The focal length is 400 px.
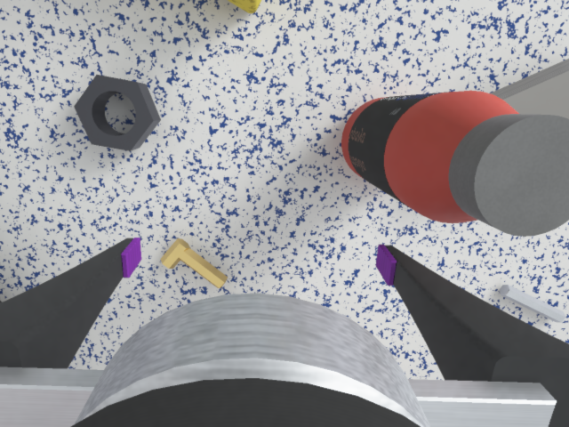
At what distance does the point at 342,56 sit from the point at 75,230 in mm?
168

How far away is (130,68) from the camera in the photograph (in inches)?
7.53

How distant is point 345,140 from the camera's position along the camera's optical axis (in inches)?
7.93

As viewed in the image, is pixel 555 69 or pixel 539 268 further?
pixel 539 268

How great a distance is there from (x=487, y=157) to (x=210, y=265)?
154mm

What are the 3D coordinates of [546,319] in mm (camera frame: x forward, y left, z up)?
(248, -156, -63)

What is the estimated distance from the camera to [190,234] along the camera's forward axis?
0.216m

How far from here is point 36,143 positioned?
7.73 inches

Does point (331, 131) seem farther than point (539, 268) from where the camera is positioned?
No

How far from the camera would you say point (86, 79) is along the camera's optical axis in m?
0.191

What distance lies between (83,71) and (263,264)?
0.137 m

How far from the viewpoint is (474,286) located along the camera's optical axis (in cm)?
23.9

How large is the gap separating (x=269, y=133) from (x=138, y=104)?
66mm

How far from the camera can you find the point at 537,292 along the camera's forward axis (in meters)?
0.243

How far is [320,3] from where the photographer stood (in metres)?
0.192

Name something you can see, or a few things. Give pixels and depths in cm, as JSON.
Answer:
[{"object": "hex key", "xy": [192, 261], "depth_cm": 21.2}, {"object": "nut", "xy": [99, 122], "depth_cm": 18.6}, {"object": "bottle", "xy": [473, 159], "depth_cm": 10.2}]

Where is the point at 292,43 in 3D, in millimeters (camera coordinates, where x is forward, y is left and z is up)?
(195, -4, 84)
